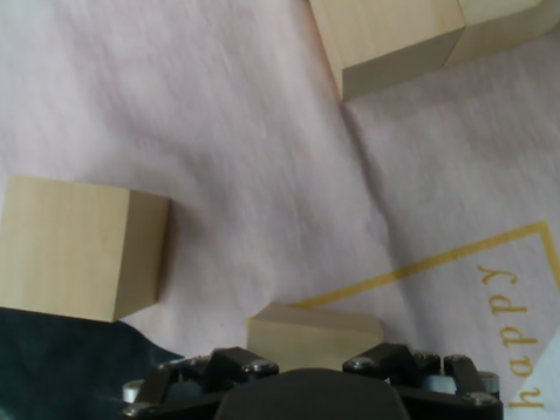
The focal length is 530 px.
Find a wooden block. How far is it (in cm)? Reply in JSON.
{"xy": [83, 231], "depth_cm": 24.0}
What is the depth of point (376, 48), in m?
0.239
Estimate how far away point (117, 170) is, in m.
0.300
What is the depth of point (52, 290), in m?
0.239
